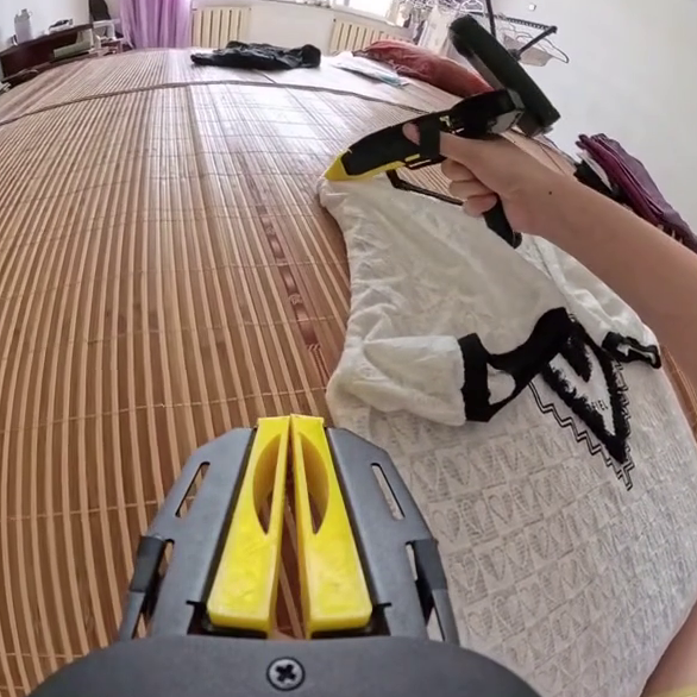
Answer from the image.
Query: I'm trying to figure out if the surface at 301,380 or the surface at 357,562 is closer to the camera. Which? Use a full sentence.
Result: When the surface at 301,380 and the surface at 357,562 are compared by distance to the camera, the closer is the surface at 357,562.
Query: How far is the surface at 155,271 from me, looking through this camera? Use a full sentence.
Result: The estimated depth of the surface at 155,271 from the camera is 0.247 meters.
Query: How much deeper does the surface at 567,457 sit in the image than the surface at 438,470? Use a full sentence.
Result: The distance from the camera to the surface at 567,457 exceeds that to the surface at 438,470 by 0.048 meters.
Query: Give the depth of the surface at 73,601 relative to the camera. Use a full sentence.
Result: Looking through the camera, the surface at 73,601 is about 0.099 meters away.
